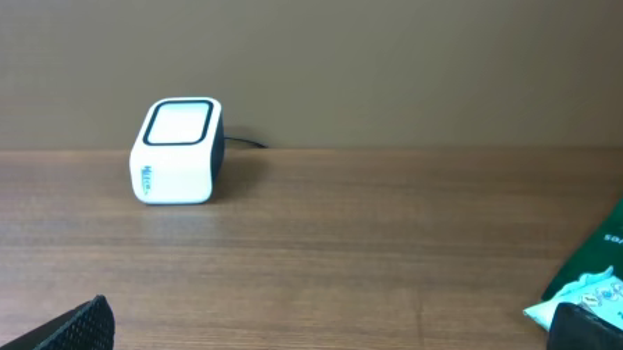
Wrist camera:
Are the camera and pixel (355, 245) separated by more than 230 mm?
yep
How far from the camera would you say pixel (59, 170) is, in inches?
23.9 in
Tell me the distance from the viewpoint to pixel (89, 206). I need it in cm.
52.1 cm
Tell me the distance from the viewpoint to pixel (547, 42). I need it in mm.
556 mm
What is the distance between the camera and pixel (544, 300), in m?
0.353 m
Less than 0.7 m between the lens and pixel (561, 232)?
yep
